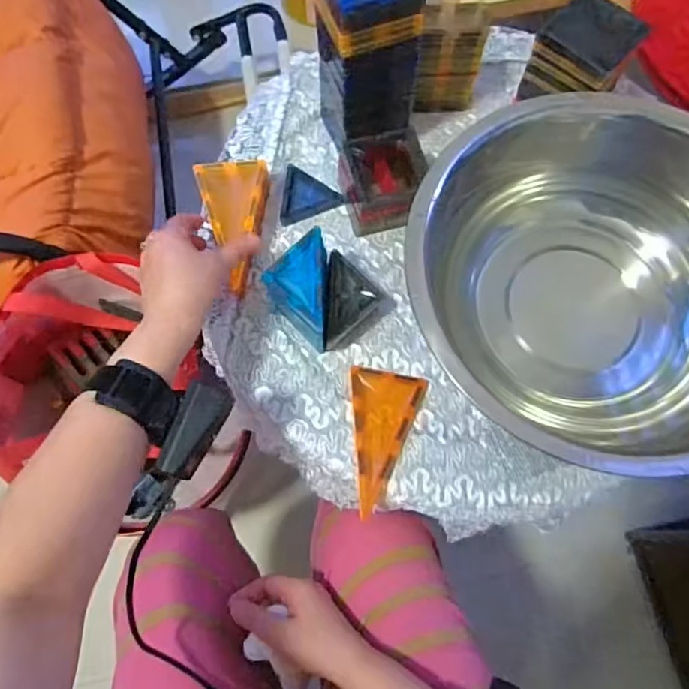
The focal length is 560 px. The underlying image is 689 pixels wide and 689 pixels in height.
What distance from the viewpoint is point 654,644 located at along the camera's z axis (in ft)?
3.359

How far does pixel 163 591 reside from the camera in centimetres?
55.0

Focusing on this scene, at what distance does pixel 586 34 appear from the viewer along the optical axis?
1.730ft

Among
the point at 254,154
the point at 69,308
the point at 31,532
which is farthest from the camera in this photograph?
the point at 69,308

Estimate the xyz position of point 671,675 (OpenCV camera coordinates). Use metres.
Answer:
(0.588, 0.596, 1.005)

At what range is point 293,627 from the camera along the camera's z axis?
0.504 m

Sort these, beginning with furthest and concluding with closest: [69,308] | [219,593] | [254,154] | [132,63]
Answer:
[132,63] > [69,308] > [254,154] > [219,593]

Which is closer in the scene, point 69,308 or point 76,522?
point 76,522

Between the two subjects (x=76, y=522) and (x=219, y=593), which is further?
(x=219, y=593)

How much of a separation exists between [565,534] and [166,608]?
0.827 metres

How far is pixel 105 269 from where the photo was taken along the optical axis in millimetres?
745

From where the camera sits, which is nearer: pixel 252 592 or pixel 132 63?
pixel 252 592

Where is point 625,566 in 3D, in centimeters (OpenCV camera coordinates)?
(53.1, 41.9, 105.5)

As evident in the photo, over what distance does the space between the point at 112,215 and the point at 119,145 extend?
15.7 centimetres

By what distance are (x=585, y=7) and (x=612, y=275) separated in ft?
0.843

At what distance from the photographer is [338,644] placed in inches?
19.27

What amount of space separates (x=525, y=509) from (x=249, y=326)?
12.24 inches

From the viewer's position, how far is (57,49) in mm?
836

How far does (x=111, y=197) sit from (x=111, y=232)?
53mm

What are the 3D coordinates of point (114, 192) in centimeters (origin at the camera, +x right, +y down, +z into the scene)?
(-35.0, -23.1, 85.0)

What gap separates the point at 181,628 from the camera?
21.42 inches

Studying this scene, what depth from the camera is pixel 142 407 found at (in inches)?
15.84

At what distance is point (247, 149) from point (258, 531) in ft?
2.370
